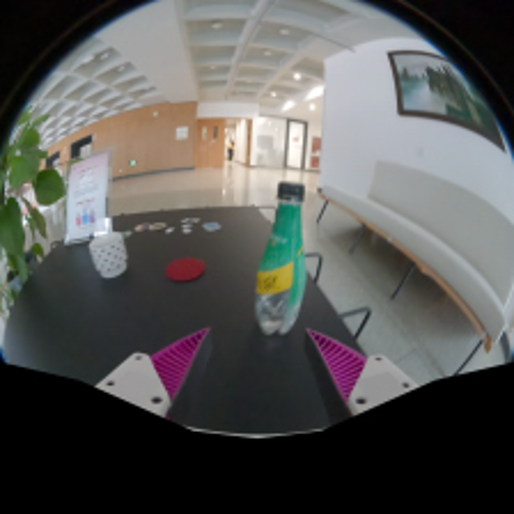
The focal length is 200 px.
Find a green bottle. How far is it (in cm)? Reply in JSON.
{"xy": [281, 276], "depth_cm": 23.1}
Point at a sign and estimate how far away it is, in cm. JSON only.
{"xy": [92, 193], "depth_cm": 49.2}
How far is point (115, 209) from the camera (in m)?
2.39
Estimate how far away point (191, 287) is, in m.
0.37
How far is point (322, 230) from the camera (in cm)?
187.2
